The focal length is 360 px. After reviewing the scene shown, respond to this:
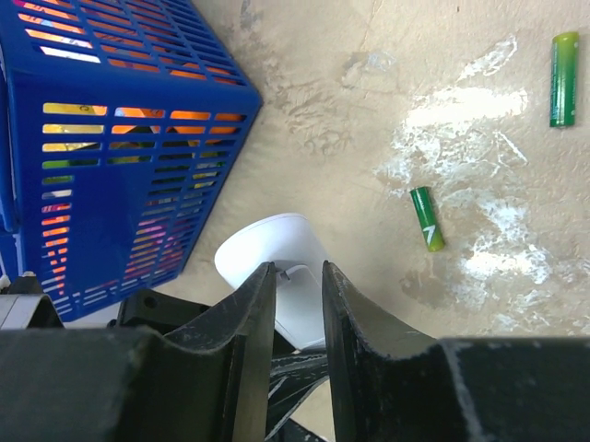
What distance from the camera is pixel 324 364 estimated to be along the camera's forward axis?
0.655 ft

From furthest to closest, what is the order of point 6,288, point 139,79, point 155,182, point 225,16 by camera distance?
point 225,16 > point 155,182 > point 139,79 > point 6,288

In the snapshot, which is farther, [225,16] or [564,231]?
[225,16]

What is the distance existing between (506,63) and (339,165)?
13.1 centimetres

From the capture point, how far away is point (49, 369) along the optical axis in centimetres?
3.2

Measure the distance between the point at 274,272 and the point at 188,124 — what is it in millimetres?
210

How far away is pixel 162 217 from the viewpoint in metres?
0.388

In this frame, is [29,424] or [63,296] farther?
[63,296]

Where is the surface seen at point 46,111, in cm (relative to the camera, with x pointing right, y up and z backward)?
(-15.8, 7.1, -22.1)

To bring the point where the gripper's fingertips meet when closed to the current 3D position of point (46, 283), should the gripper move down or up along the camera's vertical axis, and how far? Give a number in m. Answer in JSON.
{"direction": "down", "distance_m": 0.037}

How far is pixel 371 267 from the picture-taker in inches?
11.21

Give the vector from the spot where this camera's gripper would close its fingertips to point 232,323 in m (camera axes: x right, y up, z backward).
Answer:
(-0.015, -0.004, 0.066)

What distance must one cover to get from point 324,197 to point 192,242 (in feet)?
0.791

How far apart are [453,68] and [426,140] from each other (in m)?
0.045

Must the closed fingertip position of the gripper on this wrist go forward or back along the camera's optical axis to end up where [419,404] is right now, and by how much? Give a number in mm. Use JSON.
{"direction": "back", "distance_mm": 109}

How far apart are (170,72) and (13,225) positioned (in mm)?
158

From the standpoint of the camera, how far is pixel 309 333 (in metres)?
0.189

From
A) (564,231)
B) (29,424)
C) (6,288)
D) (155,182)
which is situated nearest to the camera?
(29,424)

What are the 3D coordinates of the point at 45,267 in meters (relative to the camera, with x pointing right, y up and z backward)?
(-0.235, -0.037, -0.328)

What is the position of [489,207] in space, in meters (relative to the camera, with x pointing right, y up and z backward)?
(0.111, 0.011, -0.214)

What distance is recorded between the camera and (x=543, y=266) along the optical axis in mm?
198

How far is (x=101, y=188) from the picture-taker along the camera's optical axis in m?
0.298

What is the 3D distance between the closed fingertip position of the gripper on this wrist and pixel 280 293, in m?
0.020

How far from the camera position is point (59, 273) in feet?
1.148

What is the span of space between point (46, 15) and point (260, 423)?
27.8 centimetres

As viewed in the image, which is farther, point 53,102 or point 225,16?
point 225,16

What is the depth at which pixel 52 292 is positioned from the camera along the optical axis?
36.6 centimetres
